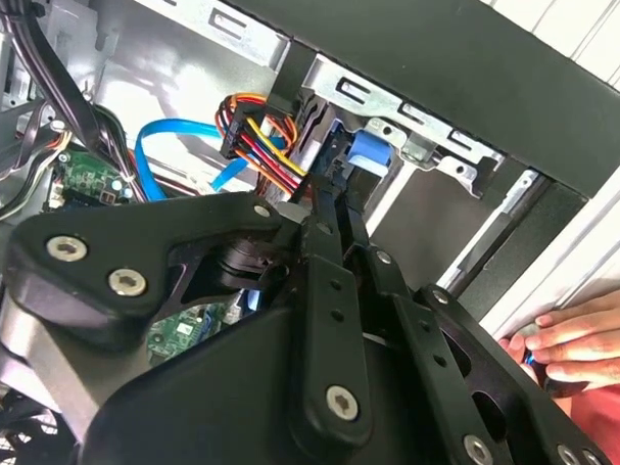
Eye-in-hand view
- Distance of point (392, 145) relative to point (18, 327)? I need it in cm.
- 13.8 cm.
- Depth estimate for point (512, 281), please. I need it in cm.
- 17.7 cm.
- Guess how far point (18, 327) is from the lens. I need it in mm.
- 67 mm.
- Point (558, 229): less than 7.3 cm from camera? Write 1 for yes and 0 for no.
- 0
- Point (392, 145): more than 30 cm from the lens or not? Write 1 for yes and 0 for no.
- 0
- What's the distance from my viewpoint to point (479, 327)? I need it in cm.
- 11.3 cm.
